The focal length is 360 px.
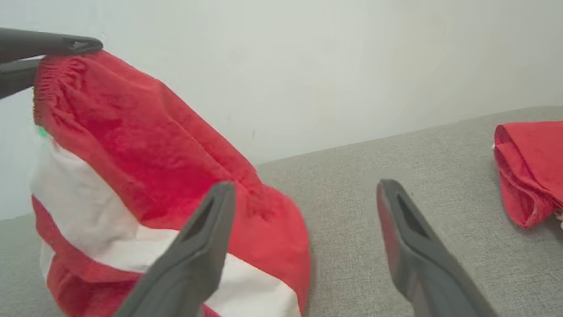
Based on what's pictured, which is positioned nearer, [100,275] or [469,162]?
[100,275]

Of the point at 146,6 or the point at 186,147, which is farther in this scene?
the point at 146,6

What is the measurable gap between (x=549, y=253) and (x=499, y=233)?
0.035 m

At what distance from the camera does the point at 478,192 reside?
11.60 inches

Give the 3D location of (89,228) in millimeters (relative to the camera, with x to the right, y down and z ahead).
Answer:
(-116, 43, 227)

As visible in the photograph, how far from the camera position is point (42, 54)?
237mm

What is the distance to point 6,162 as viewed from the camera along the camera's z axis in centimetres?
71.6

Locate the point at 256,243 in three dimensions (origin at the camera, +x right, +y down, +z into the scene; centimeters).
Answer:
(-1.7, 5.7, 24.2)

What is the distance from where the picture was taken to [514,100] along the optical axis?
1.855ft

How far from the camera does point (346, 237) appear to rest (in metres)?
0.285

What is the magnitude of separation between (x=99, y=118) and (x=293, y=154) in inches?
17.11

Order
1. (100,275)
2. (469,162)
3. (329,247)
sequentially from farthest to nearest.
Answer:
(469,162), (329,247), (100,275)

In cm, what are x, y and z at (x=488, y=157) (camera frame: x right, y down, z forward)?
(20.9, -0.2, 34.3)

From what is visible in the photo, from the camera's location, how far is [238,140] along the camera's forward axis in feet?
2.137

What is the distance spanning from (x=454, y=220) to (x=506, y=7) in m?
0.420

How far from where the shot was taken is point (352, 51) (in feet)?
1.860

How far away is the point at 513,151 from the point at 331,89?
356 mm

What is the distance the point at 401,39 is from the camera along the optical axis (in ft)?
1.810

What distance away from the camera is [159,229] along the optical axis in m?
0.244

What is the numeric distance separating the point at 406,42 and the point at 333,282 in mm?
437

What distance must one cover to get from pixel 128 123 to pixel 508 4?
0.554 m

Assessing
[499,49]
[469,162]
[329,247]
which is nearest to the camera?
[329,247]

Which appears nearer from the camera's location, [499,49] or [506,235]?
[506,235]
